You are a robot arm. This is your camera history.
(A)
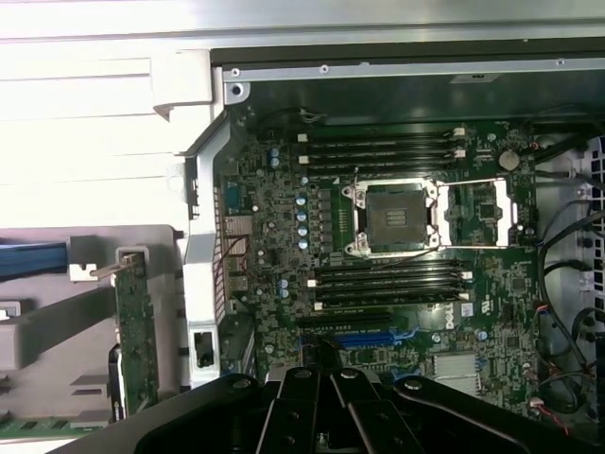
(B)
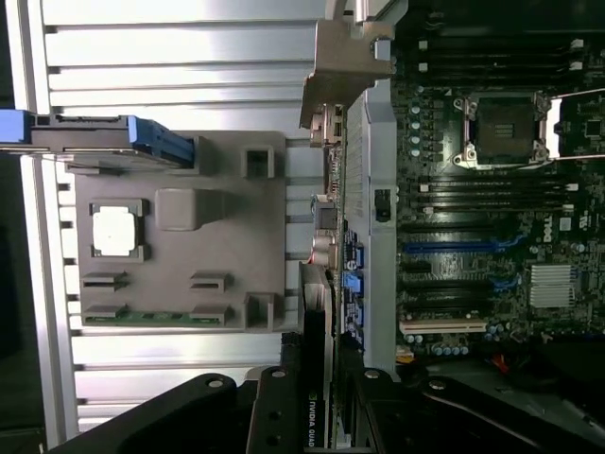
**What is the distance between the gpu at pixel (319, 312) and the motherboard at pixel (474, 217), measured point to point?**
298 mm

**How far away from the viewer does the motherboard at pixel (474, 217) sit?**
378 mm

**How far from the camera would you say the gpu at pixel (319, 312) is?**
136 mm

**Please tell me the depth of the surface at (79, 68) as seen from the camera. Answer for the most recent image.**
383 mm

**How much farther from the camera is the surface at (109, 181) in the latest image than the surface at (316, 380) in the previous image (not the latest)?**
280 mm

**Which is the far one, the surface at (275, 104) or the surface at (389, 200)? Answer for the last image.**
the surface at (275, 104)

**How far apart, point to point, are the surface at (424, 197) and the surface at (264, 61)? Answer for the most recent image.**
215 mm

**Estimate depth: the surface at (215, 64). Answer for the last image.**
382 mm

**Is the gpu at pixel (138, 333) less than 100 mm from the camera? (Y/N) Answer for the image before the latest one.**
N

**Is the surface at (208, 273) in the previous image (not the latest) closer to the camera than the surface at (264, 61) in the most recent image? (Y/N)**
Y

